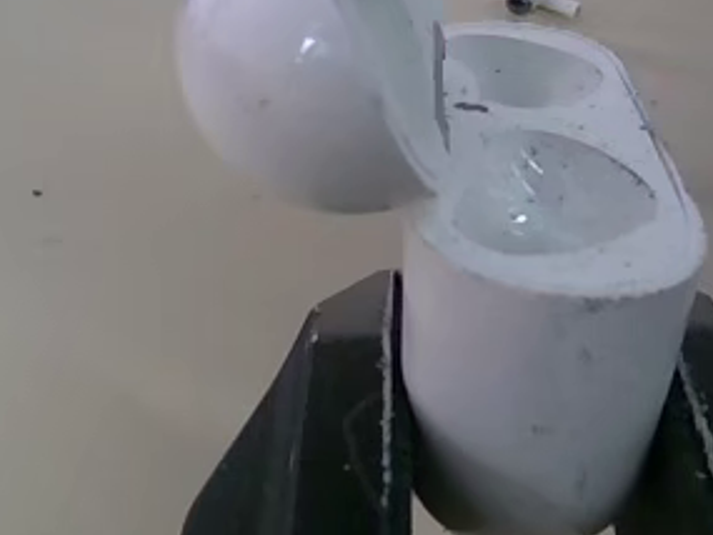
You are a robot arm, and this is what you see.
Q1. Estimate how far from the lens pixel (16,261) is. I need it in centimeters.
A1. 22.5 cm

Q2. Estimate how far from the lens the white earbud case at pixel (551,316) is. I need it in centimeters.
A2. 6.2 cm

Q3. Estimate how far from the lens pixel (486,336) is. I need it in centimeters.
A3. 6.5 cm

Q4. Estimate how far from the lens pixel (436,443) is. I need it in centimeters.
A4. 7.2 cm

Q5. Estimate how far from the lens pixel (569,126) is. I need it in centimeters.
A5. 7.7 cm

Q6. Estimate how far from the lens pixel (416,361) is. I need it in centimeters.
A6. 7.2 cm

